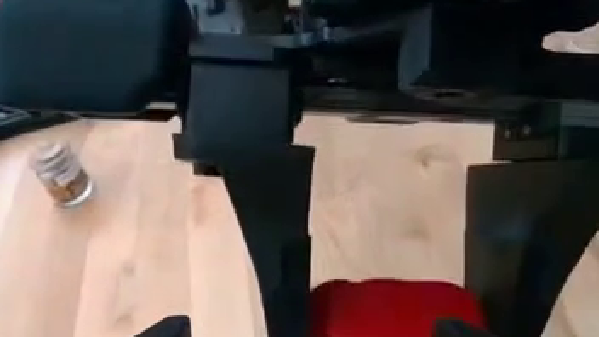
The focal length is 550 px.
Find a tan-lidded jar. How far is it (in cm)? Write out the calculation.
Location: (57, 165)
Endpoints: (43, 145), (80, 201)
Size in pixels = √((80 − 43)² + (201 − 145)²) = 67 px
Real size ≈ 6.2 cm
Depth = focal length × real size ÷ size in pixels = 550 × 6.2 ÷ 67 = 50.9 cm
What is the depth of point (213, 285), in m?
0.427
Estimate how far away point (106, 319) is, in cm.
42.9
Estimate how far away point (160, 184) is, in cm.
52.9
